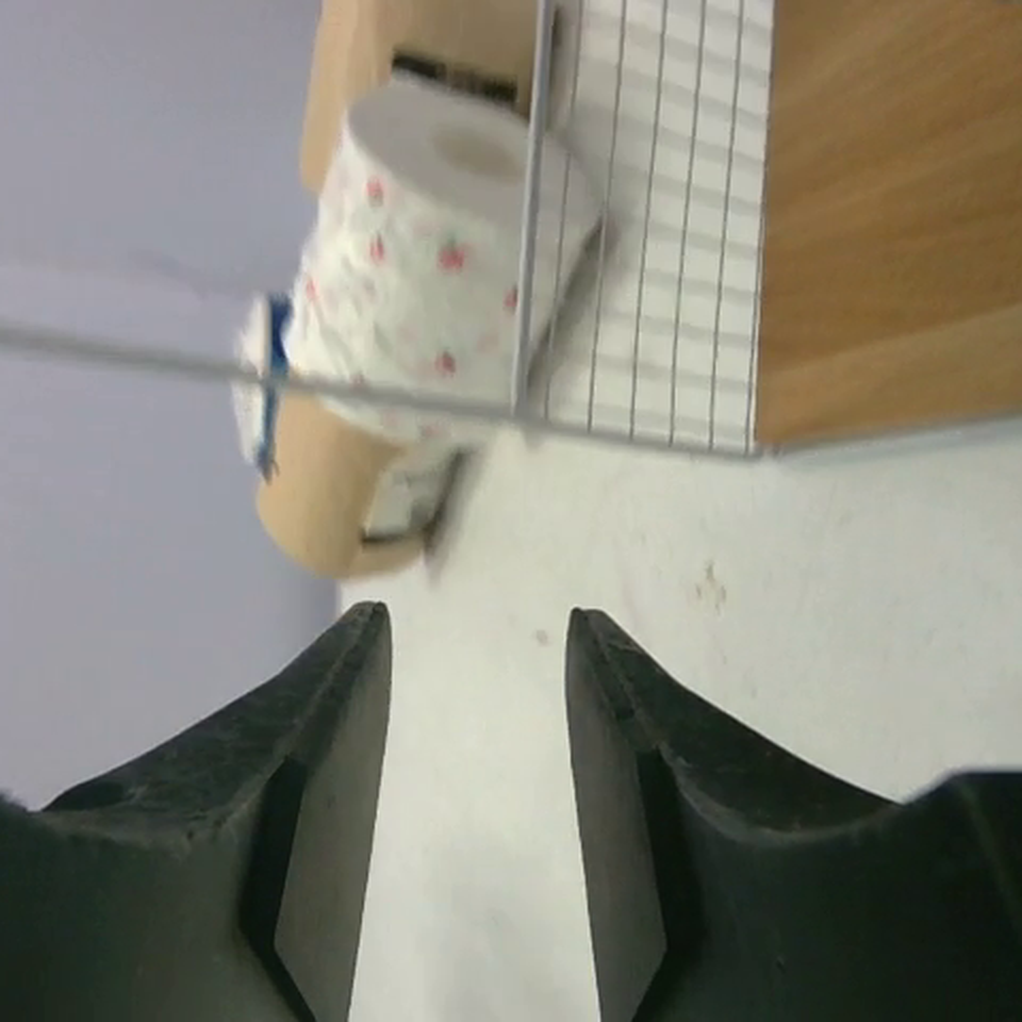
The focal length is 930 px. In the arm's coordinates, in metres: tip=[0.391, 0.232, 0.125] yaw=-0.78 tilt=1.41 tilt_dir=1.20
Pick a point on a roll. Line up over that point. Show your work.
Roll: at (405, 297)
Where the gripper would land: (999, 651)
Offset right in the image ≈ -0.178 m
Offset up in the image ≈ 0.152 m
Image right, in the arm's axes = (cos(yaw), sin(yaw)) = (cos(-0.78), sin(-0.78)) = (0.711, -0.703)
Image up, in the arm's axes = (-sin(yaw), cos(yaw)) = (0.703, 0.711)
Move = offset right × image right + offset up × image up = -0.178 × (0.711, -0.703) + 0.152 × (0.703, 0.711) = (-0.020, 0.233) m
Target = tip + move = (0.391, 0.232) + (-0.020, 0.233) = (0.371, 0.465) m
Distance to move = √((-0.020)² + 0.233²) = 0.234 m
Lined up already (within 0.02 m)? 0.234 ≥ 0.02, so no
